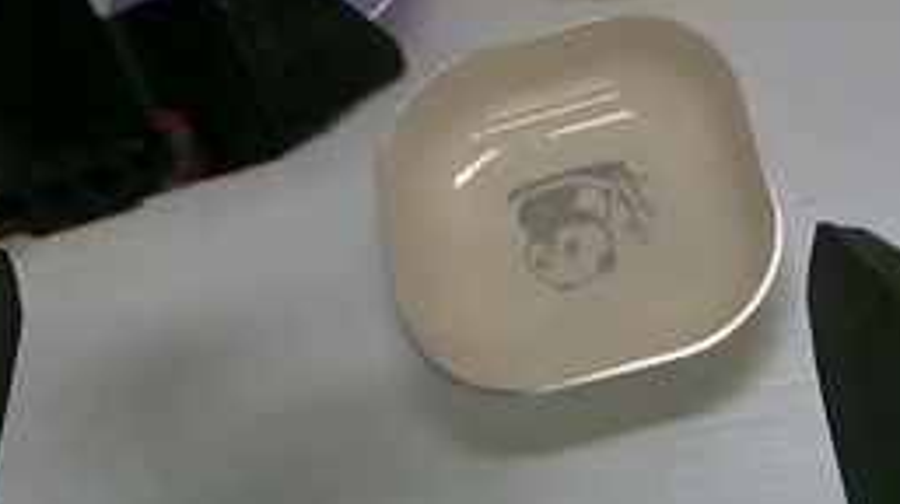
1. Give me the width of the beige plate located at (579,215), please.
Around 149 mm across.
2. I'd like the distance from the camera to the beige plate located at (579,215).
About 543 mm.
